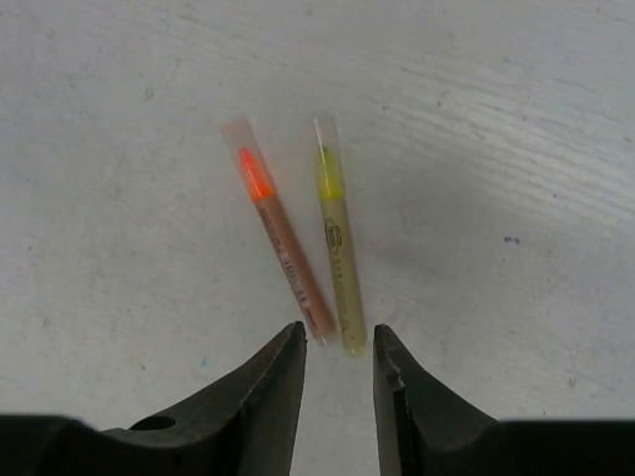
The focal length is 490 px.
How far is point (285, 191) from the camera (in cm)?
24.5
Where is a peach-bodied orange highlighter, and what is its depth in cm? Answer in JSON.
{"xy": [237, 132], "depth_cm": 24.3}
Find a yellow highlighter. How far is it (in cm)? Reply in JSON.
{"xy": [328, 166], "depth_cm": 23.8}
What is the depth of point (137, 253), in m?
0.269
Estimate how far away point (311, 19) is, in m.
0.225
